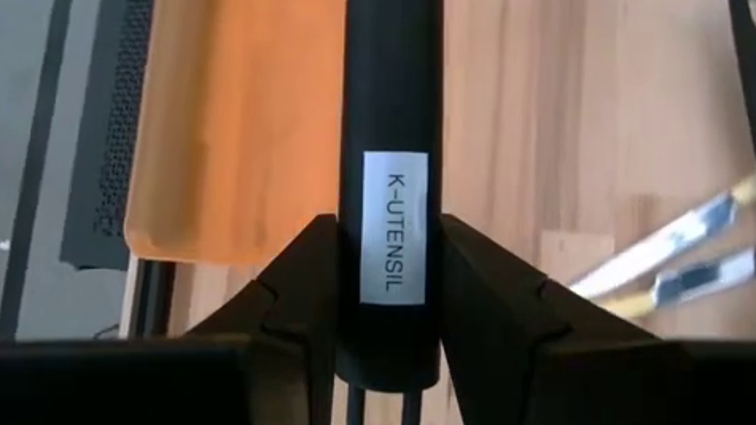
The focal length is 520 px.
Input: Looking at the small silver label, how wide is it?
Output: Approx. 0.4 inches
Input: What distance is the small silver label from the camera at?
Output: Approx. 3.7 inches
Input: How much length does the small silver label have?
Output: Approx. 1.1 inches
